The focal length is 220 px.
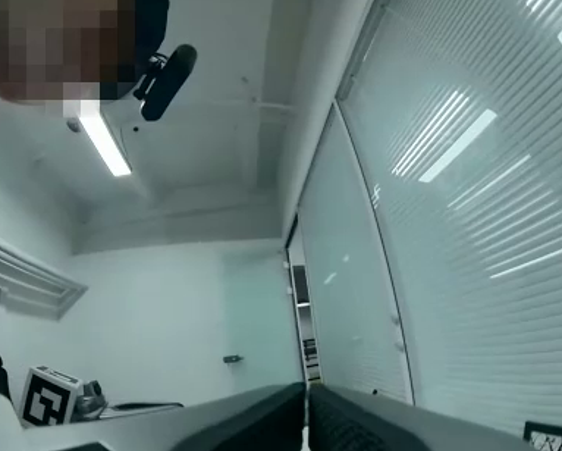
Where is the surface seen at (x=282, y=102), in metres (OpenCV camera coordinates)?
(-0.008, -1.410, 2.468)

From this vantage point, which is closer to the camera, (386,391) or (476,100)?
(476,100)

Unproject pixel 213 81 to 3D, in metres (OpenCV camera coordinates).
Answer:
(-0.697, -1.470, 2.133)

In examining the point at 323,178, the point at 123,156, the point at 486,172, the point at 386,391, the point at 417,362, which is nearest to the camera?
the point at 486,172

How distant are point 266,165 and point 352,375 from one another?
9.504 ft

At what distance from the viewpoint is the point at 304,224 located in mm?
1980

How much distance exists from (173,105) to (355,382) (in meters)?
2.957

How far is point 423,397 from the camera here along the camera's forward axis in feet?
1.588

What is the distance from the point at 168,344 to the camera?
2.230m

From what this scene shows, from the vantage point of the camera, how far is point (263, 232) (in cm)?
311.1

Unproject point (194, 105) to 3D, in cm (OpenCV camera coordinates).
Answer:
(-94.5, -132.5, 232.0)

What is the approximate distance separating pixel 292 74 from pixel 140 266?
2.882 m

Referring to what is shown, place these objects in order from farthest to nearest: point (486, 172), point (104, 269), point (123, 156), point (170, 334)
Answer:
point (104, 269) > point (170, 334) > point (123, 156) > point (486, 172)

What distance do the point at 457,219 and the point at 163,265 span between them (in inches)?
119.58

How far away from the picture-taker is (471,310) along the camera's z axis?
0.393 m

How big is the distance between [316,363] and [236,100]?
314.9 cm

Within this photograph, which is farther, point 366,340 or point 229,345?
point 229,345

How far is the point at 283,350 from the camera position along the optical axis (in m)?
2.344

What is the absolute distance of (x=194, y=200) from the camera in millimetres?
3271

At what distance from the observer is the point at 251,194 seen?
11.261 ft

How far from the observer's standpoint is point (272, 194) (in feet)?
11.399

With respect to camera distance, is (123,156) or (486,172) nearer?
(486,172)

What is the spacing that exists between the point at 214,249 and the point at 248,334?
3.908 feet
